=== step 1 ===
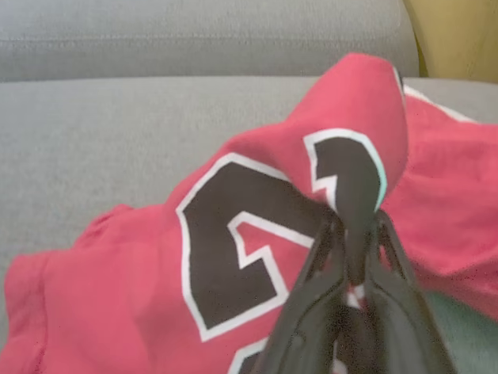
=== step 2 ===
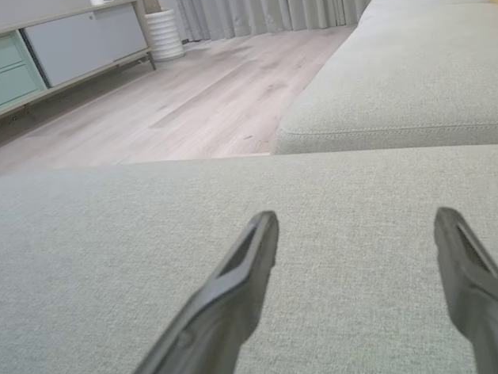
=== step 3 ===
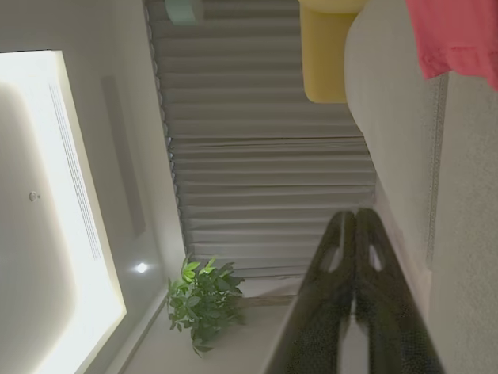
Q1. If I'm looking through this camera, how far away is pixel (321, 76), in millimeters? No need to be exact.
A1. 2783

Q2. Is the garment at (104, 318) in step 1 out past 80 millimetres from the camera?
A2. Yes.

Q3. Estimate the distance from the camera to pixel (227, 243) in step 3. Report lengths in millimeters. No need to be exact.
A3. 4407

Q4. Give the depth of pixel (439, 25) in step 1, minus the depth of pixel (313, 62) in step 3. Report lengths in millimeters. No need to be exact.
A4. -2267

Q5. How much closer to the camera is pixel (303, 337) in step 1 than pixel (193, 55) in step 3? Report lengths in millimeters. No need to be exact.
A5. 3702

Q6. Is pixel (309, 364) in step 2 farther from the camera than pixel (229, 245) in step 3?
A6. No.

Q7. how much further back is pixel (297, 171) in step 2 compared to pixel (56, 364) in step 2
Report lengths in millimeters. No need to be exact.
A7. 142

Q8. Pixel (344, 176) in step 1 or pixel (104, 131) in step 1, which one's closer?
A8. pixel (344, 176) in step 1

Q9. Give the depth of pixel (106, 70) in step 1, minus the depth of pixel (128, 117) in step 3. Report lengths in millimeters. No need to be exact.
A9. -3547

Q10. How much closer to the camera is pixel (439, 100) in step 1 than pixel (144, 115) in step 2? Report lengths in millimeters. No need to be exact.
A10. 1817

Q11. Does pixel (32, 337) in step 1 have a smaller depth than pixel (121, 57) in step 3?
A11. Yes.

